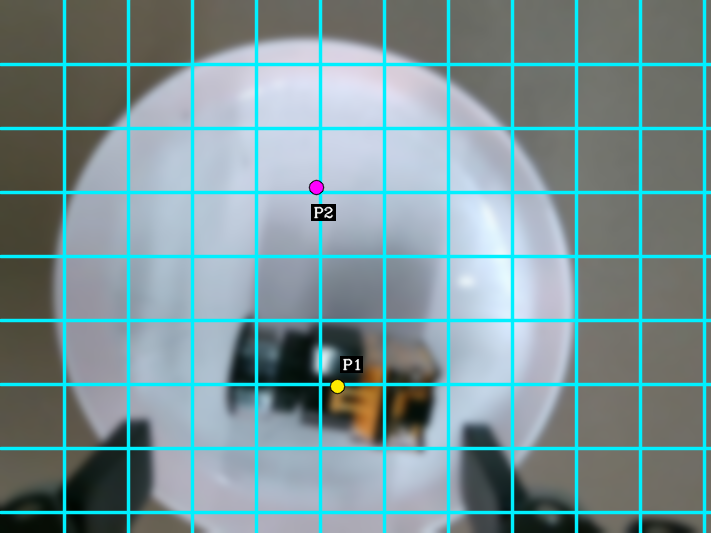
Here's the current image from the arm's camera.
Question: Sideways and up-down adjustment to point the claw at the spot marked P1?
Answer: Right by 0.3 in and up by 0.5 in.

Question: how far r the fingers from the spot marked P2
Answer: 3.4 in.

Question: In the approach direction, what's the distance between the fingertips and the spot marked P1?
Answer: 0.3 in.

